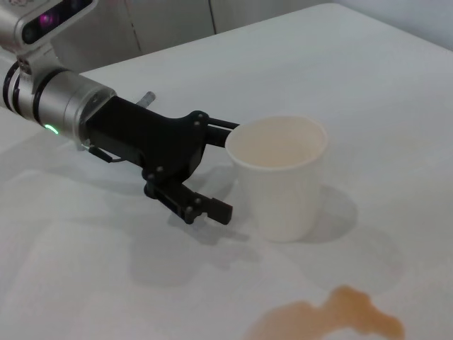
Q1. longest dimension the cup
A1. 9.7 cm

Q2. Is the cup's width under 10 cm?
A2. yes

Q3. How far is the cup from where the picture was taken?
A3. 35.1 cm

